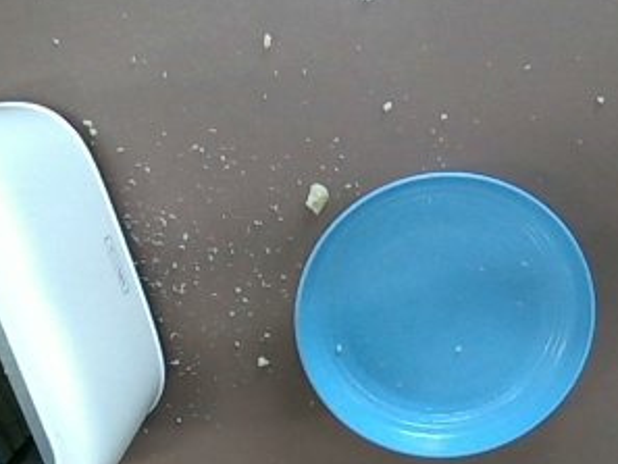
Measured in 3D, the distance from point (564,398) to the toaster at (44,261) is 0.36 meters.
Out of point (336,9) and the toaster at (44,261), the one further from the camera is point (336,9).
In camera coordinates, point (569,11) has a depth of 0.51 meters.
The segment joining point (336,9) and point (323,115) has a length of 0.07 meters.
Point (569,11) lies at a distance from point (150,277) of about 0.32 meters.
Point (608,26) appears at a camera distance of 0.51 meters.
The distance from point (608,26) to point (192,215) is 0.29 meters.
